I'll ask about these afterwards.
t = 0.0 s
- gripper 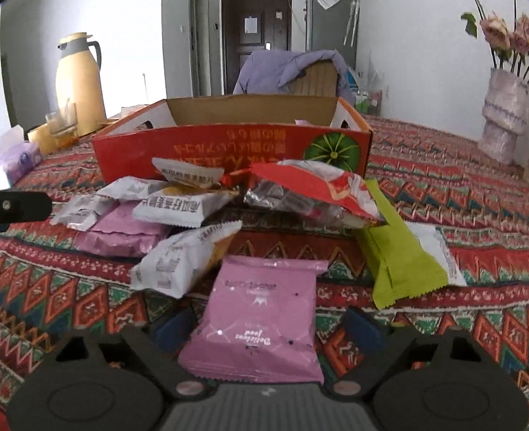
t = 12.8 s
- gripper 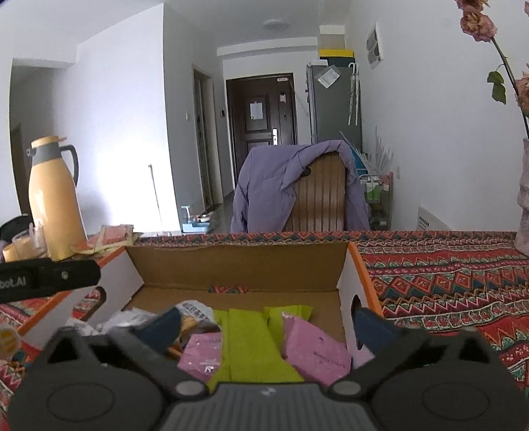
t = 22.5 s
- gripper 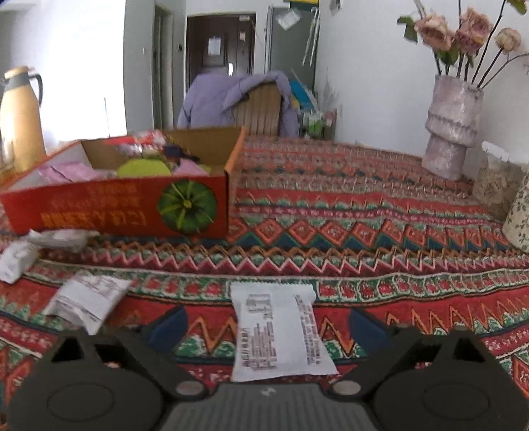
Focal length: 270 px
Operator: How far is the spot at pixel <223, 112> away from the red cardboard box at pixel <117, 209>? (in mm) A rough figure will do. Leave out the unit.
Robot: 988
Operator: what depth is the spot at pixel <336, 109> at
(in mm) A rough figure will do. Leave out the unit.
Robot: 1876
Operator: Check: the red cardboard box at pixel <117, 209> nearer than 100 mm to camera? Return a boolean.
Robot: false
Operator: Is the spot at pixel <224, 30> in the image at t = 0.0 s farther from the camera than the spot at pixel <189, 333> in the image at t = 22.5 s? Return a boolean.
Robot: true
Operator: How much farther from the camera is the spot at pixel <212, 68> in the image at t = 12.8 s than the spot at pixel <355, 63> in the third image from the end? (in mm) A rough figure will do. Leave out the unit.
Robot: 1258
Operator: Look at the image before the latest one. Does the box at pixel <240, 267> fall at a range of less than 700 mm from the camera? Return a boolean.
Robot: true
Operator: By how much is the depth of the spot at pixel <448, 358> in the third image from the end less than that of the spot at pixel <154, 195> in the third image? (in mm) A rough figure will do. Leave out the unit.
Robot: 181
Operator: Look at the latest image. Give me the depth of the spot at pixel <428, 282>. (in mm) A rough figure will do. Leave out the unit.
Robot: 216
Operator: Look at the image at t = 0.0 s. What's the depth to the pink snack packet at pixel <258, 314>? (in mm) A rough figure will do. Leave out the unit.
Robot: 125
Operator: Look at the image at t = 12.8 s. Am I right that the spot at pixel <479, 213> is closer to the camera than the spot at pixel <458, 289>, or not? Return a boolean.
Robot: false
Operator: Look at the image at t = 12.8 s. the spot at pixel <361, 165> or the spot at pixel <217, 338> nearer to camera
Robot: spot at pixel <217, 338>
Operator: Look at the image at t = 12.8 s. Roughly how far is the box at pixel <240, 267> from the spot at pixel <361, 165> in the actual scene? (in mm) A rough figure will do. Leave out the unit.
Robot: 2022
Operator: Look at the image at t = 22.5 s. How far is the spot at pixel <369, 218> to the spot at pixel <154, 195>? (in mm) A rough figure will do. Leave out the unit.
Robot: 247
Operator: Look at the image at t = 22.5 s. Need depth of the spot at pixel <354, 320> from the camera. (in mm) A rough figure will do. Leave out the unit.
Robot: 112
